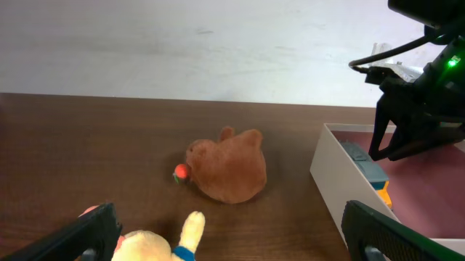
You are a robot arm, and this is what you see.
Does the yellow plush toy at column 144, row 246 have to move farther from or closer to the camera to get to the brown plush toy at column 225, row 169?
farther

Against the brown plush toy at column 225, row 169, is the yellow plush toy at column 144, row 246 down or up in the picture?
down

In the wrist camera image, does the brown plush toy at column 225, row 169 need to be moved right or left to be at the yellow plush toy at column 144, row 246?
left

